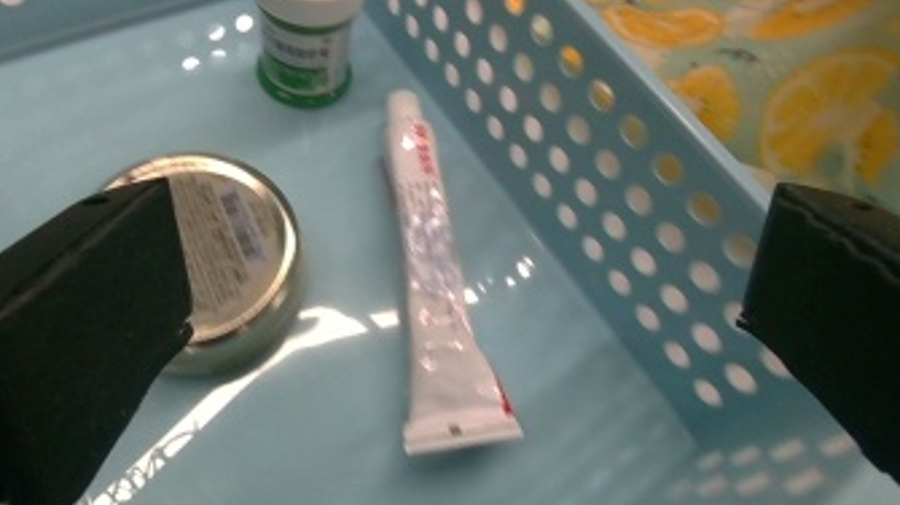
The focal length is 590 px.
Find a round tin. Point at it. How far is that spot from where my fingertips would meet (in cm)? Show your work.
Where the fingertips would meet: at (452, 230), depth ≈ 10.8 cm
Round tin: at (232, 208), depth ≈ 18.8 cm
Forward = object depth - fingertip depth = 18.8 - 10.8 = 8.0 cm
Right of the fingertips ≈ -6.8 cm
Down from the fingertips ≈ -1.1 cm
Straight-line distance = sqrt(forward^2 + right^2 + down^2) = sqrt(8.0^2 + (-6.8)^2 + (-1.1)^2) = 10.6 cm
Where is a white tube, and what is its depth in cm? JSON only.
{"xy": [460, 415], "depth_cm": 17.6}
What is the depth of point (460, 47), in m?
0.22
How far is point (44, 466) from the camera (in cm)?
6.0
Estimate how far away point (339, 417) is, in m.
0.19
